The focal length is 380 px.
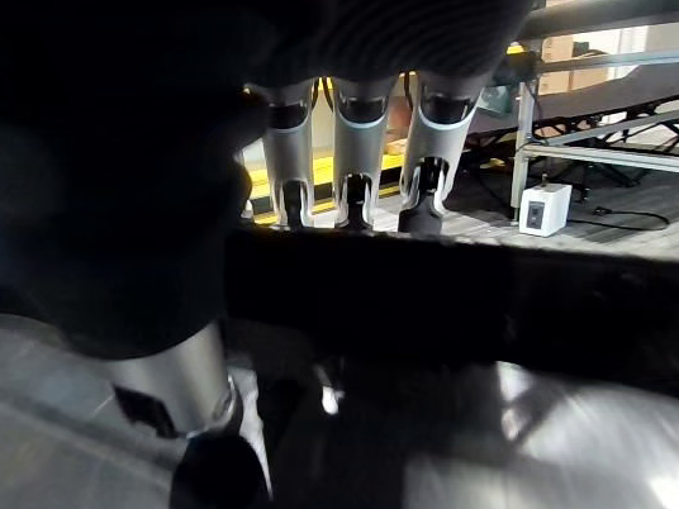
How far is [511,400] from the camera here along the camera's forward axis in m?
0.104

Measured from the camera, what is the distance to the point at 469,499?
8.7 centimetres

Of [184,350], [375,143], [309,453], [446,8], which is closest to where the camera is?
[446,8]

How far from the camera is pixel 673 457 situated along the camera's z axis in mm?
87

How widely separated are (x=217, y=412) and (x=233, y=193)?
51mm

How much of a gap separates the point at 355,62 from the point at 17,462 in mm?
134

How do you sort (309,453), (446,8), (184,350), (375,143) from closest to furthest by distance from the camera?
(446,8), (184,350), (309,453), (375,143)

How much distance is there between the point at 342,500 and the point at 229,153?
0.078 m

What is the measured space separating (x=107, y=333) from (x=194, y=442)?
0.150ft

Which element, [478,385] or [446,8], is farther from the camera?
[478,385]

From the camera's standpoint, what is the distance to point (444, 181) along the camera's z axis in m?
0.141

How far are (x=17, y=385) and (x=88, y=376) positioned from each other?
0.082 ft

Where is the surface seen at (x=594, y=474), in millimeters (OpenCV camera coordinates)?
(58, 50, 87)

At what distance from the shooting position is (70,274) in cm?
5.6

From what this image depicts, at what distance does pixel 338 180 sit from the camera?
14.3cm

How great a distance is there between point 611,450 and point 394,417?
51 mm

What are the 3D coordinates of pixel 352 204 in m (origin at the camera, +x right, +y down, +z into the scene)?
(0.004, -0.018, 0.140)

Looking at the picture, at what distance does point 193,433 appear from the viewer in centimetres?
8.2

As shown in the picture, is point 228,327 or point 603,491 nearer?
point 603,491

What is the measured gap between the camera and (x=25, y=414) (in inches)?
4.56

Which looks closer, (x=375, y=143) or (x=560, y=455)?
(x=560, y=455)

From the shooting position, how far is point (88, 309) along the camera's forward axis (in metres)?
0.061

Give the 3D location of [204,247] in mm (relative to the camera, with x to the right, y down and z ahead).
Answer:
(-23, -1, 65)
